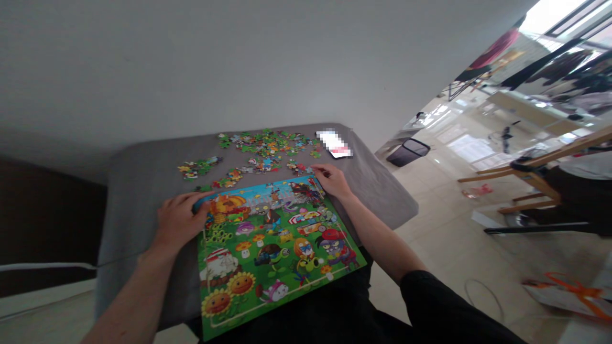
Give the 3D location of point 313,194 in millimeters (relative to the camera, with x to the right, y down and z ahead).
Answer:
(7, 76, 401)

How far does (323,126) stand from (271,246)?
0.50 metres

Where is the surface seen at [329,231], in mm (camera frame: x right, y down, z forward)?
(43, 177, 348)

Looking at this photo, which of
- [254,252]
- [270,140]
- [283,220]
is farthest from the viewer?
[270,140]

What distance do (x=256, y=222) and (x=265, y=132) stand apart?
360 mm

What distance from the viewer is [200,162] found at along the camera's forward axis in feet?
1.28

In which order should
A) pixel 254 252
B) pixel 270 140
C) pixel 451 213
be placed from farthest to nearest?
pixel 451 213, pixel 270 140, pixel 254 252

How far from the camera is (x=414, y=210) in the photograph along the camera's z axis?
42.8 centimetres

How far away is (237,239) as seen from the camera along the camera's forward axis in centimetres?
30.8

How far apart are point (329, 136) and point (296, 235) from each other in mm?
406

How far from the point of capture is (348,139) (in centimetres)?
52.3

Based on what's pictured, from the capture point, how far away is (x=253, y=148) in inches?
17.84

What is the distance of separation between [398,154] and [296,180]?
125.5 centimetres

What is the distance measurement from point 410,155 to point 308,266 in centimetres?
139.2

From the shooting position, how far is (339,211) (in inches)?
15.17

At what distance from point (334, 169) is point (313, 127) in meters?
0.27

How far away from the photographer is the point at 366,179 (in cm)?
46.7

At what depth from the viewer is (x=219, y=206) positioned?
34.0 centimetres

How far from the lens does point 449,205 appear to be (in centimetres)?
125.3

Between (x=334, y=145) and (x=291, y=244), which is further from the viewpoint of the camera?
(x=334, y=145)

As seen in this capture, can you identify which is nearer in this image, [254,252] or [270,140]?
[254,252]

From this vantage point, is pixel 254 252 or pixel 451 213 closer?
pixel 254 252

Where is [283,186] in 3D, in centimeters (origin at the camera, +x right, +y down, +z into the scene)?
(-7.1, 4.9, 40.0)
